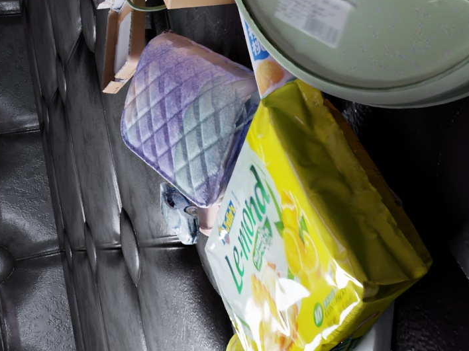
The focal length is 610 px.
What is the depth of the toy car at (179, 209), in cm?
77.4
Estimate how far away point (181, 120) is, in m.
0.578
